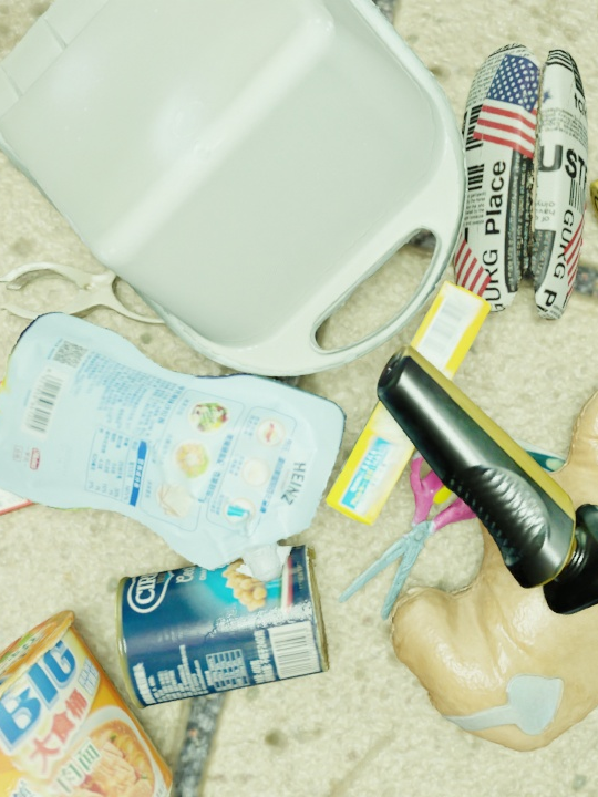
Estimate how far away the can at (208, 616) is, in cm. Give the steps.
Edges: (119, 647), (321, 611)
True span across the line of sight: about 11.9 cm
Span in the image = sqrt((321 - 119)^2 + (647 - 611)^2) = 205 px
Focal length: about 1020 px
Distance from the camera = focal length * true span / span in the image = 1020 * 11.9 / 205 = 59.2 cm
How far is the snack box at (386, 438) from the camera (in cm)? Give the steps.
Edges: (469, 290), (347, 516)
True span across the line of sight: about 14.9 cm
Span in the image = sqrt((469 - 347)^2 + (516 - 290)^2) = 257 px
Distance from the camera = focal length * true span / span in the image = 1020 * 14.9 / 257 = 59.1 cm
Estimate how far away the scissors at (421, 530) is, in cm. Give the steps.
Edges: (420, 456), (343, 602)
True span across the line of sight: about 9.9 cm
Span in the image = sqrt((420 - 343)^2 + (602 - 456)^2) = 165 px
Distance from the camera = focal length * true span / span in the image = 1020 * 9.9 / 165 = 61.2 cm
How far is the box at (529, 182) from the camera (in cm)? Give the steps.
Edges: (519, 46), (501, 310)
True span across the line of sight: about 16.1 cm
Span in the image = sqrt((519 - 501)^2 + (310 - 46)^2) = 265 px
Distance from the camera = focal length * true span / span in the image = 1020 * 16.1 / 265 = 62.0 cm
